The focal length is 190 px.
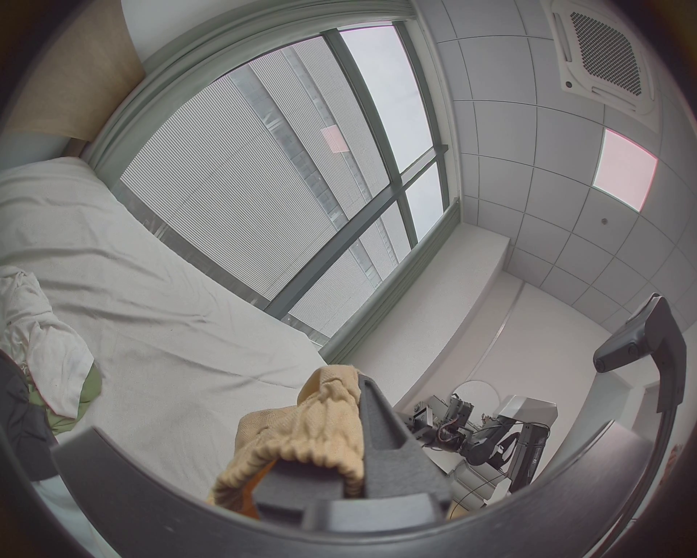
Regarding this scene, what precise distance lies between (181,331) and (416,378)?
77.46 inches

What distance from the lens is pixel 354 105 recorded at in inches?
43.82

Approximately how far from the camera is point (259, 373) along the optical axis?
0.625 m

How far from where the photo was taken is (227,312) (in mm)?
814

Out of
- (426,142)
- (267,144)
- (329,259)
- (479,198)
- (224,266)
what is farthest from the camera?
(479,198)

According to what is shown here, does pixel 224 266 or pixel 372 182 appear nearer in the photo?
pixel 224 266

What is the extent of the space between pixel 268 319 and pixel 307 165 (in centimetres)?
108.7

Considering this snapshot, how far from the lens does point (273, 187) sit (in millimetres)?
1083

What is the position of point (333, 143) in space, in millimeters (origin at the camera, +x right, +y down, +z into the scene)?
(-105, -980, 1182)

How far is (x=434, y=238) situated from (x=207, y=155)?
238.6 cm

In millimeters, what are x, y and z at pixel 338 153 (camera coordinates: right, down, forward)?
(-70, -935, 1243)

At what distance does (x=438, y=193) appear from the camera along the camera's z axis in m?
2.207

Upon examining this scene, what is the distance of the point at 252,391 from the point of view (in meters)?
0.510

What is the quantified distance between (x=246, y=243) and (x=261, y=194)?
1.102 feet

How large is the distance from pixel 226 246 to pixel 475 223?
302.1 centimetres

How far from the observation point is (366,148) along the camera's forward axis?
136.4 cm

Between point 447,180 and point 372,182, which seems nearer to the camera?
point 372,182

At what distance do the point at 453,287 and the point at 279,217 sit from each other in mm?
2038

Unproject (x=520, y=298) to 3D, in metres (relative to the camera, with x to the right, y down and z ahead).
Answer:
(2.648, 0.303, 2.232)

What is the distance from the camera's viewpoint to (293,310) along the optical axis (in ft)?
4.960

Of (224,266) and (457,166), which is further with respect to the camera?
(457,166)

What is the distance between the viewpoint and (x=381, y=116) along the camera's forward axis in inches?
50.03

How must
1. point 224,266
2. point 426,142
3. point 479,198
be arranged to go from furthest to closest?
point 479,198, point 426,142, point 224,266
